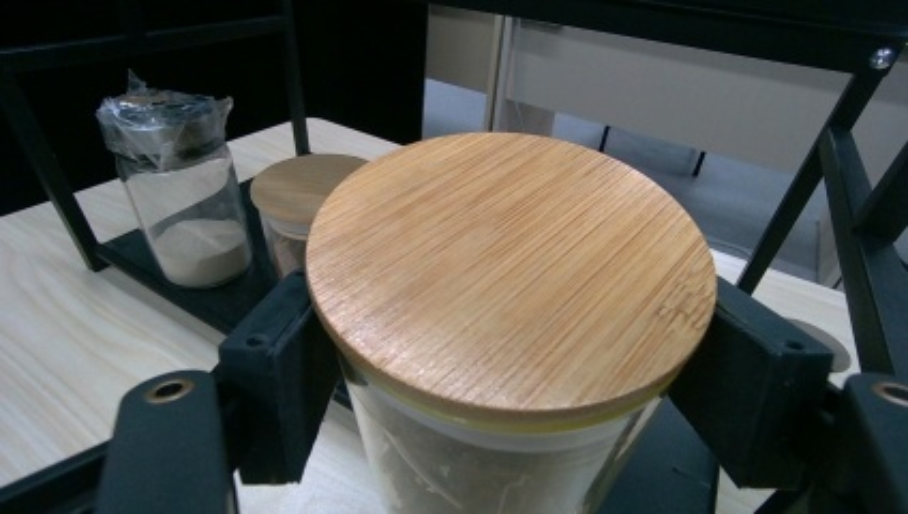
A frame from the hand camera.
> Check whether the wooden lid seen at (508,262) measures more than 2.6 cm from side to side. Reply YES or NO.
YES
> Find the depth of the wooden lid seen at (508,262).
The depth is 7.1 cm.
